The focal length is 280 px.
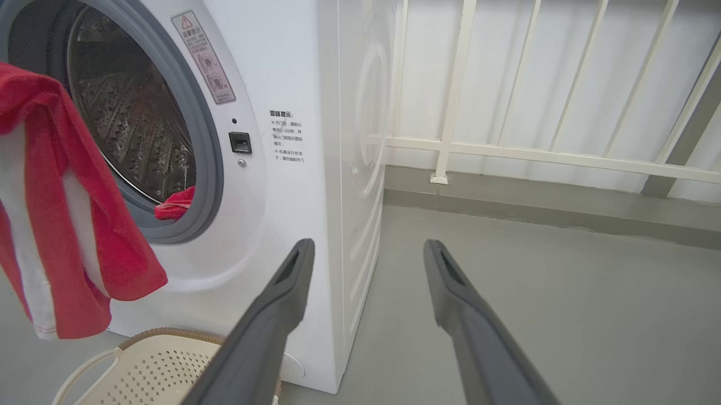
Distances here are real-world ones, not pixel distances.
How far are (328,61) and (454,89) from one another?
802 mm

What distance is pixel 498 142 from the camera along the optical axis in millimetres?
1021

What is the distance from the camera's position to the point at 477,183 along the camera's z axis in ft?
3.549

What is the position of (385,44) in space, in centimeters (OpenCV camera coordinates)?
(4.4, -25.4, 44.1)

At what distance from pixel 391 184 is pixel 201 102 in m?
0.849

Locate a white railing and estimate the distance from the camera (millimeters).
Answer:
(507, 152), 993 millimeters

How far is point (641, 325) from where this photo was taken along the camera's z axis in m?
0.593

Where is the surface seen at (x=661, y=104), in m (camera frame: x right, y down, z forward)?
(1.061, -0.340, 0.900)

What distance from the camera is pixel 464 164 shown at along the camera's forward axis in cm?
113.1

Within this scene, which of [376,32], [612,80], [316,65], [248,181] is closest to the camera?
[316,65]

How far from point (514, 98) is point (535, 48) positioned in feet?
0.541

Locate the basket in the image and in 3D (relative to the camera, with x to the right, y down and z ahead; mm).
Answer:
(147, 365), at (-356, 277, 449)

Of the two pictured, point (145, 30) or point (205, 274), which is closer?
point (145, 30)

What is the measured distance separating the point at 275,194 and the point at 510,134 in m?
1.017

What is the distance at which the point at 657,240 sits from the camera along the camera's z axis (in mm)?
857

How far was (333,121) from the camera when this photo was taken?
258 mm

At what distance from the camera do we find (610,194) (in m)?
1.004

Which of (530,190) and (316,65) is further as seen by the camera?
(530,190)

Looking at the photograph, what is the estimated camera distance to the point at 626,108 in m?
0.882
